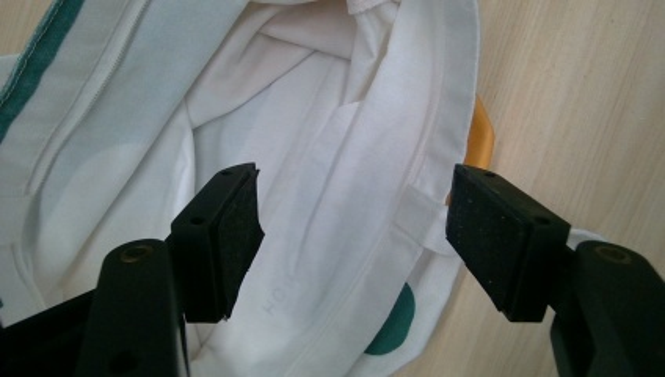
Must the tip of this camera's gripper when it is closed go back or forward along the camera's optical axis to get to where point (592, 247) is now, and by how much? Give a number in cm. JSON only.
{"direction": "back", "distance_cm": 4.1}

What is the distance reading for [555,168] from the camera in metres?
0.206

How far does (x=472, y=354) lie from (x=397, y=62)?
18.2 centimetres

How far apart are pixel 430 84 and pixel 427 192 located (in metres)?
0.060

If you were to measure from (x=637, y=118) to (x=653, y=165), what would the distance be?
0.095ft

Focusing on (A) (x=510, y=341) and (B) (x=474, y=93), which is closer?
(B) (x=474, y=93)

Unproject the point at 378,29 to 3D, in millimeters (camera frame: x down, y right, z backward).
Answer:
(-85, 25, -180)

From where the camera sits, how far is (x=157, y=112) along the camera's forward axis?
0.653ft

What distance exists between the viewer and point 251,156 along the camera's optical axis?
0.769 ft

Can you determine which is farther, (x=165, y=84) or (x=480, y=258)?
(x=165, y=84)

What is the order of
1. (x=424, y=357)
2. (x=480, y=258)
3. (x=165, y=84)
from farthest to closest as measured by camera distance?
(x=424, y=357) > (x=165, y=84) > (x=480, y=258)

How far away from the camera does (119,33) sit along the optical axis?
0.537 ft

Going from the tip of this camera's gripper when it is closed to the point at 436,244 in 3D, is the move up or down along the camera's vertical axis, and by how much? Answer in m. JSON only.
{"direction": "down", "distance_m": 0.025}

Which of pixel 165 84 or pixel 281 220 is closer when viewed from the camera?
pixel 165 84

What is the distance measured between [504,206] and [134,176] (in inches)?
8.77

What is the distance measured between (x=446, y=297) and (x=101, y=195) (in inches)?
8.30

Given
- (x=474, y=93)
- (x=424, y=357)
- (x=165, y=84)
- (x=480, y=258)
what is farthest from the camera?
(x=424, y=357)

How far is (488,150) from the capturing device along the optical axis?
187mm

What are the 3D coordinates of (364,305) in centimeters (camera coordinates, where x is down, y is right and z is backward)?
(6.3, 1.7, -18.5)

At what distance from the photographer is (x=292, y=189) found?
0.227m

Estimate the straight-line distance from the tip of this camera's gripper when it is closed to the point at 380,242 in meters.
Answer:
0.087

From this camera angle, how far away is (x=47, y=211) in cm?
19.0

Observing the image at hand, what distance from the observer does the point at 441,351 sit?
215 mm

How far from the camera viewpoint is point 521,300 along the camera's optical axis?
0.076m

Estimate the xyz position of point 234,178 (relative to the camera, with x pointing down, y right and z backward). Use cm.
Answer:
(-0.3, -2.7, -9.4)

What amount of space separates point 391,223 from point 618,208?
0.138 m

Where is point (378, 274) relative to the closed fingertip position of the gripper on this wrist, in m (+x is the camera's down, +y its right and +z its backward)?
(0.044, 0.015, -0.073)
